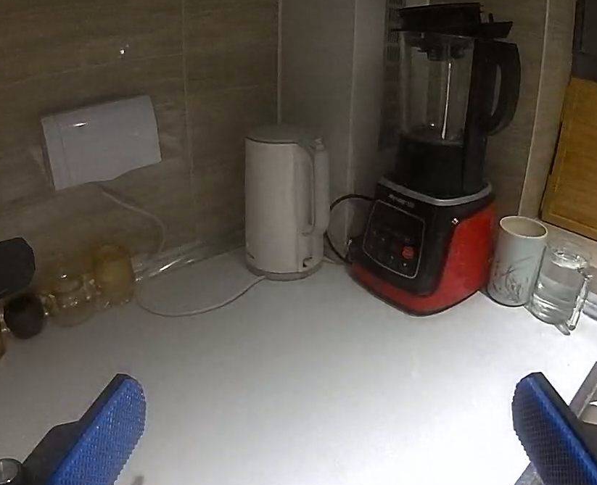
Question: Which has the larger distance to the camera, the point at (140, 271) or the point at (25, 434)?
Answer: The point at (140, 271) sits farther back.

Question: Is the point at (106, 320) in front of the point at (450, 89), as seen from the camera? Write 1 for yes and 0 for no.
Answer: 0

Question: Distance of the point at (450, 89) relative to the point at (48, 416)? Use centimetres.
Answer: Estimated: 72.0 centimetres.

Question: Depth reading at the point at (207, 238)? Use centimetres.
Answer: Its depth is about 88.5 centimetres.

